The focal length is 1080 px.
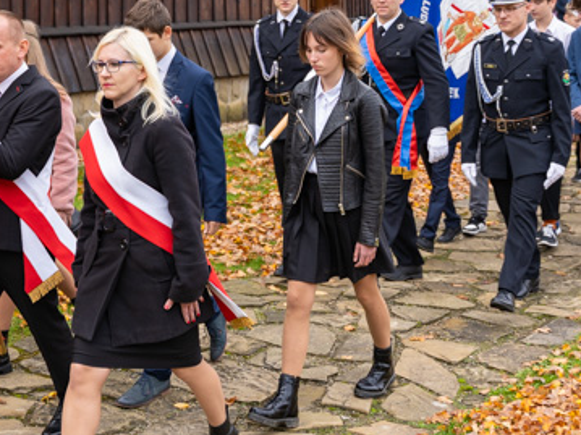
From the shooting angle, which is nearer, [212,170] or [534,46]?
[212,170]

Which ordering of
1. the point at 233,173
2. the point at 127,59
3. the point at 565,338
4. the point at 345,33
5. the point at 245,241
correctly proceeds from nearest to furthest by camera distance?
the point at 127,59
the point at 345,33
the point at 565,338
the point at 245,241
the point at 233,173

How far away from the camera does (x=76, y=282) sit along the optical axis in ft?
14.6

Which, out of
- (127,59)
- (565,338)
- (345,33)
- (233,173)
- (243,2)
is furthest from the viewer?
(243,2)

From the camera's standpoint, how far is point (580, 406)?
5.67 meters

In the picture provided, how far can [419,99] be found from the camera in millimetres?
8123

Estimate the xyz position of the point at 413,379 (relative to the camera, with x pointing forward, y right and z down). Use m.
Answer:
(6.16, 0.65, 0.87)

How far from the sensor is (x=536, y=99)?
7725mm

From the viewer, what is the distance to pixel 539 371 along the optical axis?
6.31m

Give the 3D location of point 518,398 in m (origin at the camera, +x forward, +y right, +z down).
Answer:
(5.85, 1.14, 0.91)

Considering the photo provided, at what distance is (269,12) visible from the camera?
16702mm

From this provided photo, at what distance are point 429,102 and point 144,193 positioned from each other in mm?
4017

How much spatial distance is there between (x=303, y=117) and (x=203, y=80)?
2.57 feet

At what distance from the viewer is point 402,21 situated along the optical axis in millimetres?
7927

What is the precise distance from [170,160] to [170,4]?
426 inches

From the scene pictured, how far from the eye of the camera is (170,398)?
5774mm

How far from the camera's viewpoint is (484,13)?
382 inches

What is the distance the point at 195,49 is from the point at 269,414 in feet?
33.6

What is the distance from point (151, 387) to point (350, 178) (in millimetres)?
1537

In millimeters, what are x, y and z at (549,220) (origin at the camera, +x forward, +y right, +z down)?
(8911, 2005, 8)

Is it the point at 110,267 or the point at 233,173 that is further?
the point at 233,173

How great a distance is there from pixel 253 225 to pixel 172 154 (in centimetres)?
560

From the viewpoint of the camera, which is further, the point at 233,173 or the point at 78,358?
the point at 233,173
